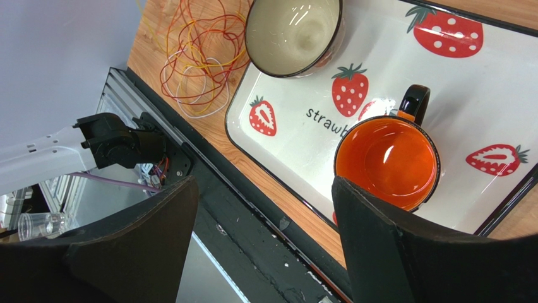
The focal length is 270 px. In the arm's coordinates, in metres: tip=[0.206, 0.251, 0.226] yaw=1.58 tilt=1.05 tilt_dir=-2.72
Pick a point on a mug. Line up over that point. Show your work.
Mug: pixel (387, 160)
Where the gripper would land: (363, 171)
Offset right in the image ≈ 0.022 m
Offset up in the image ≈ 0.011 m
Image right, in the arm's axes = (cos(yaw), sin(yaw)) = (cos(1.58), sin(1.58)) = (-0.009, 1.000)
Image up, in the arm's axes = (-sin(yaw), cos(yaw)) = (-1.000, -0.009)
Move = offset right * image right + offset up * image up = 0.022 * (-0.009, 1.000) + 0.011 * (-1.000, -0.009) = (-0.011, 0.022) m
New position = tip + move = (0.206, 0.251) + (-0.011, 0.022) = (0.195, 0.273) m
Length of the move = sqrt((-0.011)^2 + 0.022^2) = 0.025 m
Lined up before the move (within 0.02 m)? 0.025 >= 0.02, so no
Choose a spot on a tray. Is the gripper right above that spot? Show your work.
Tray: pixel (477, 69)
Where the gripper would land: (363, 171)
Offset right in the image ≈ 0.106 m
Offset up in the image ≈ 0.101 m
Image right, in the arm's axes = (cos(yaw), sin(yaw)) = (cos(1.58), sin(1.58)) = (-0.009, 1.000)
Image up, in the arm's axes = (-sin(yaw), cos(yaw)) = (-1.000, -0.009)
Move = offset right * image right + offset up * image up = 0.106 * (-0.009, 1.000) + 0.101 * (-1.000, -0.009) = (-0.102, 0.105) m
New position = tip + move = (0.206, 0.251) + (-0.102, 0.105) = (0.104, 0.356) m
Length of the move = sqrt((-0.102)^2 + 0.105^2) = 0.146 m
Lined up (within 0.02 m)? 0.146 >= 0.02, so no
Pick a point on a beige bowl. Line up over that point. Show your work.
Beige bowl: pixel (293, 33)
Where the gripper would land: (363, 171)
Offset right in the image ≈ -0.089 m
Offset up in the image ≈ 0.185 m
Image right, in the arm's axes = (cos(yaw), sin(yaw)) = (cos(1.58), sin(1.58)) = (-0.009, 1.000)
Image up, in the arm's axes = (-sin(yaw), cos(yaw)) = (-1.000, -0.009)
Move = offset right * image right + offset up * image up = -0.089 * (-0.009, 1.000) + 0.185 * (-1.000, -0.009) = (-0.184, -0.091) m
New position = tip + move = (0.206, 0.251) + (-0.184, -0.091) = (0.022, 0.160) m
Length of the move = sqrt((-0.184)^2 + (-0.091)^2) = 0.205 m
Lined up before the move (within 0.02 m)? 0.205 >= 0.02, so no
